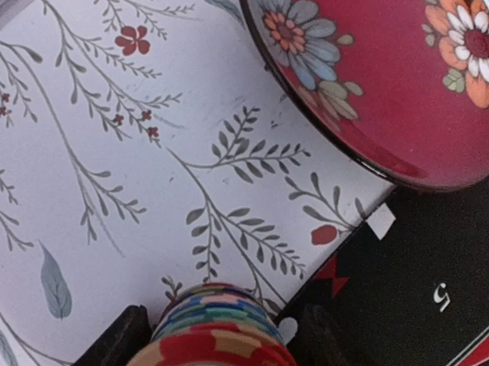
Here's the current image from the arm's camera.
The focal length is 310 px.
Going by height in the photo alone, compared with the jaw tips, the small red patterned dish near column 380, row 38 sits higher.
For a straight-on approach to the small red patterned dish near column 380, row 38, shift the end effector 2.7in to the right and 3.4in up.
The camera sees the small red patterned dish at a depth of 4.6in.
